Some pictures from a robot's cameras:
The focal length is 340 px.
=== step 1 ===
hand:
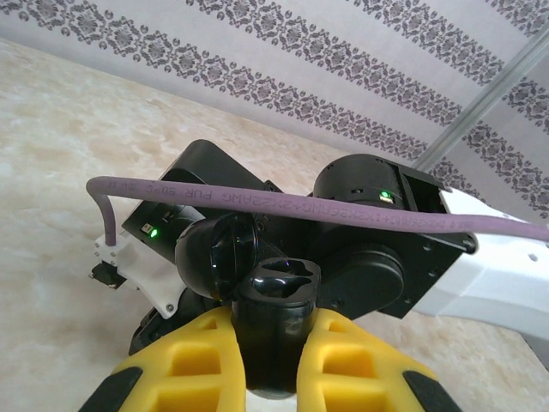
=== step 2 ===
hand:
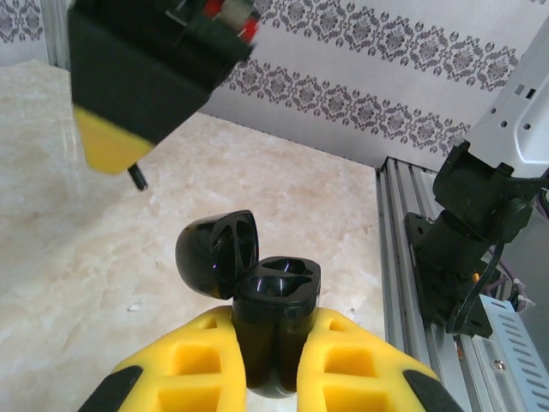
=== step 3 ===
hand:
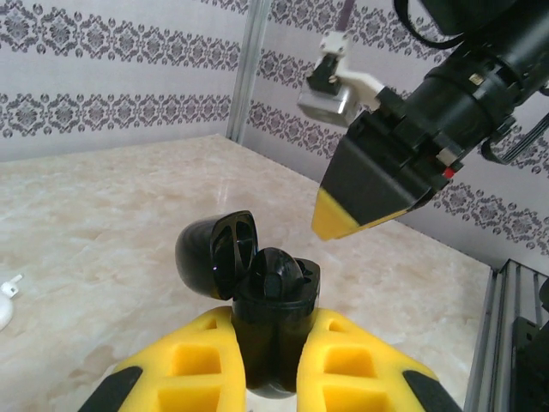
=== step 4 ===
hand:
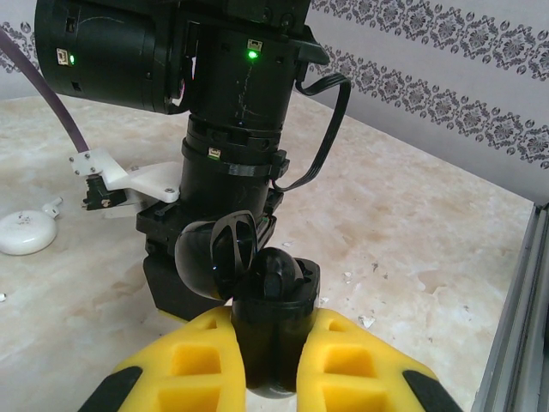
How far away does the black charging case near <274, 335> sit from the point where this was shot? I'd estimate 7.5 cm.
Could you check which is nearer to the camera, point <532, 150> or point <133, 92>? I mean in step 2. Point <133, 92> is nearer.
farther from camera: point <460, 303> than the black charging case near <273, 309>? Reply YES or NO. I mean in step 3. YES
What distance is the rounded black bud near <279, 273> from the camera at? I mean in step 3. Approximately 7.9 cm.
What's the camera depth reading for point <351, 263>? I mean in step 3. Maybe 52.0 cm.
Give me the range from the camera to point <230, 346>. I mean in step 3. Looks like 7.0 cm.
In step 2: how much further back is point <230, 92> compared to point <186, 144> About 16.4 cm further away.
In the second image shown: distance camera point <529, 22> About 52.1 cm.
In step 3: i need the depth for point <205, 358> It's roughly 7.1 cm from the lens.
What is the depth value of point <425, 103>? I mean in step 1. Point <425, 103> sits about 89.6 cm away.
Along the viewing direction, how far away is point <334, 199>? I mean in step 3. Looks like 21.2 cm.
